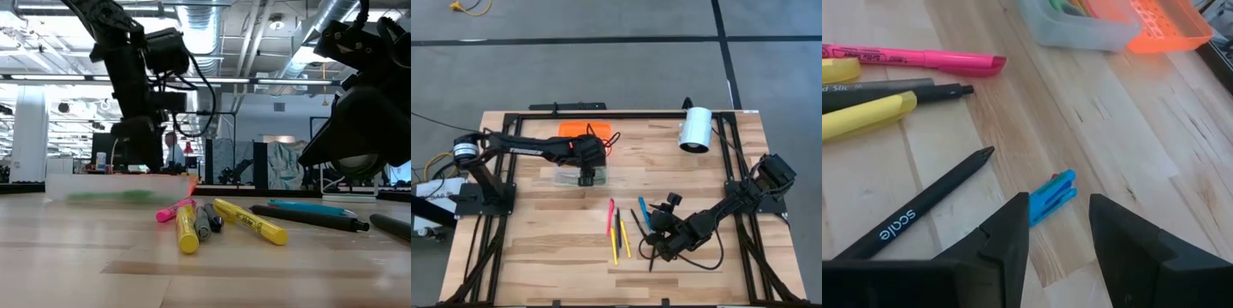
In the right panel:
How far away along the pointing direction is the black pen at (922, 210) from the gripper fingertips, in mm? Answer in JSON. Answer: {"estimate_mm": 27}
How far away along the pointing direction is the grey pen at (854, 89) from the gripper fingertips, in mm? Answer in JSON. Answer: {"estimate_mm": 64}
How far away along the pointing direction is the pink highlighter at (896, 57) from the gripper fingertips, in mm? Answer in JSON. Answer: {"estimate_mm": 97}
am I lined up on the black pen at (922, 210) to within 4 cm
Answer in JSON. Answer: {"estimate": false}
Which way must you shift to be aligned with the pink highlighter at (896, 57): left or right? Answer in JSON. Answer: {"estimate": "left"}
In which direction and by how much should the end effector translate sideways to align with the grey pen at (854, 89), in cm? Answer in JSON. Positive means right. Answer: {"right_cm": -11.3}
